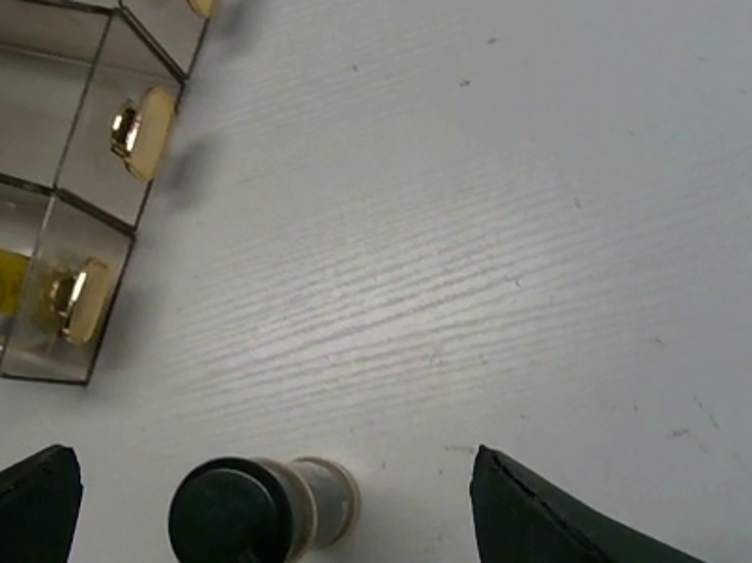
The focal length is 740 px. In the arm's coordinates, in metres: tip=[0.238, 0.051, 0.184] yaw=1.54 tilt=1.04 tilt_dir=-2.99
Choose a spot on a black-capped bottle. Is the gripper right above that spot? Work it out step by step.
Black-capped bottle: at (229, 524)
Going straight down, the gripper lands at: (406, 470)
Error right in the image ≈ -0.038 m
Error up in the image ≈ -0.018 m
Image right, in the arm's axes = (cos(yaw), sin(yaw)) = (cos(1.54), sin(1.54)) = (0.031, 1.000)
Image up, in the arm's axes = (-sin(yaw), cos(yaw)) = (-1.000, 0.031)
Move = error right × image right + error up × image up = -0.038 × (0.031, 1.000) + (-0.018) × (-1.000, 0.031) = (0.017, -0.039) m
Target = tip + move = (0.238, 0.051) + (0.017, -0.039) = (0.255, 0.012) m
Distance to move = √(0.017² + (-0.039)²) = 0.043 m
Lined up (within 0.02 m)? 0.043 ≥ 0.02, so no
